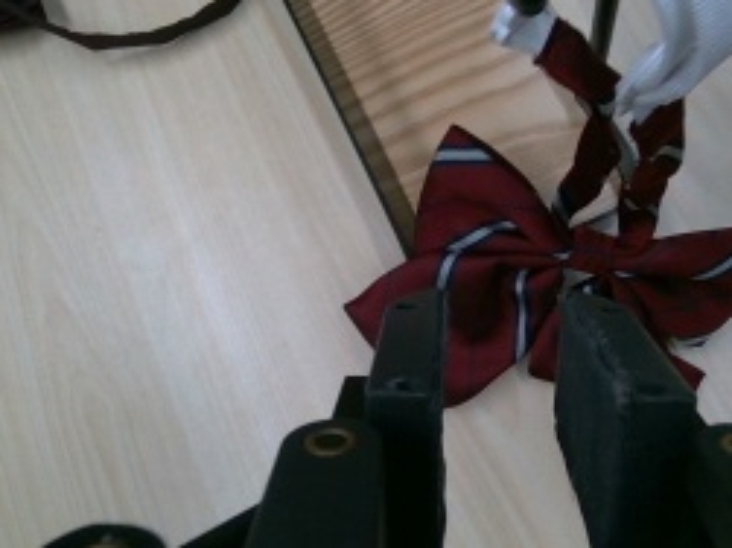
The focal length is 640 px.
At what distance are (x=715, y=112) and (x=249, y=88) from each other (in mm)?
216

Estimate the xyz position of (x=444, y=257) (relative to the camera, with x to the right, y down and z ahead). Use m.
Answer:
(0.030, -0.006, 0.239)

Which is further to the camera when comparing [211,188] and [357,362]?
[211,188]

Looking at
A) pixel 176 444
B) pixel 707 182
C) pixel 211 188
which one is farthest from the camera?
pixel 211 188

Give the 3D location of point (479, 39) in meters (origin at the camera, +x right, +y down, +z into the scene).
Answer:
(0.052, -0.106, 0.285)

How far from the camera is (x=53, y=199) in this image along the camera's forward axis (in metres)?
0.32

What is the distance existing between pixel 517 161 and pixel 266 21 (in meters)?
0.14

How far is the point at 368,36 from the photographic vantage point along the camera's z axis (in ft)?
0.97

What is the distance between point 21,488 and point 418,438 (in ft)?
0.94

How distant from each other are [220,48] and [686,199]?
0.757 ft

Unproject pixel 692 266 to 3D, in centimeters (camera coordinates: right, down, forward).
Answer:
(11.7, -0.3, 21.6)

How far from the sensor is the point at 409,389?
74 millimetres

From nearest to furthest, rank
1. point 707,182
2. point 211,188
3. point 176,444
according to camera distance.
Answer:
point 707,182 < point 176,444 < point 211,188

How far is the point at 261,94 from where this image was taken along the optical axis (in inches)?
12.29

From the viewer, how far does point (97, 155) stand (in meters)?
0.32

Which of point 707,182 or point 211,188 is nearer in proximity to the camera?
point 707,182

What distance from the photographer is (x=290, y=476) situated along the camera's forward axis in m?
0.07

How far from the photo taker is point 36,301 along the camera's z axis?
0.31m

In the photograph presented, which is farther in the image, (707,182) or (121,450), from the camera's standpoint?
(121,450)

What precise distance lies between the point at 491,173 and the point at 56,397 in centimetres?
22.1

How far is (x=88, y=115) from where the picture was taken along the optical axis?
0.33 m

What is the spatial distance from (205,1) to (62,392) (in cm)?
19.9

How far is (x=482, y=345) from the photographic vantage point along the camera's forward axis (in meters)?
0.25
